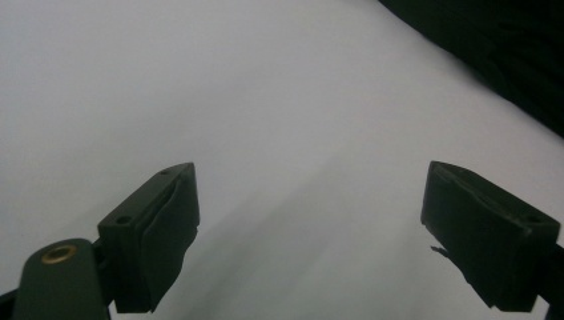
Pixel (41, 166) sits 13 cm from the camera.
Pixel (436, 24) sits 22 cm from the camera.
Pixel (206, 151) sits 15 cm from the camera.
